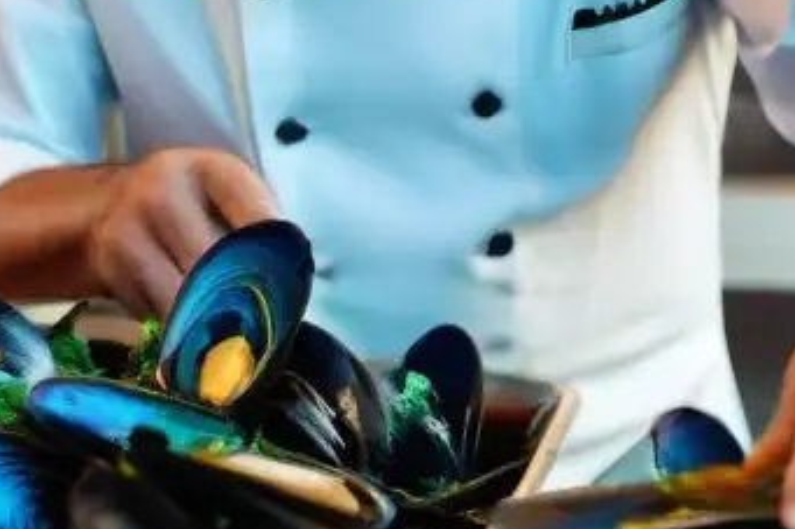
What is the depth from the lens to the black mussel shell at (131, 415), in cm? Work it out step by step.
Edge pixels: (29, 395), (242, 445)
Real span across the view ≈ 10.9 cm
Span in pixels = sqrt((242 - 29)^2 + (445 - 395)^2) = 219 px
Focal length ≈ 2570 px
Depth = focal length * real span / span in pixels = 2570 * 10.9 / 219 = 127.9 cm
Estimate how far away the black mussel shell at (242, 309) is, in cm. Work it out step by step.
Edge pixels: (283, 219), (192, 401)
Real span across the view ≈ 11.4 cm
Span in pixels = sqrt((283 - 192)^2 + (401 - 219)^2) = 203 px
Depth = focal length * real span / span in pixels = 2570 * 11.4 / 203 = 144.3 cm
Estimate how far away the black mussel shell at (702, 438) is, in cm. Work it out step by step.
Edge pixels: (651, 449), (744, 449)
Real span across the view ≈ 4.8 cm
Span in pixels = 744 - 651 = 93 px
Depth = focal length * real span / span in pixels = 2570 * 4.8 / 93 = 132.6 cm
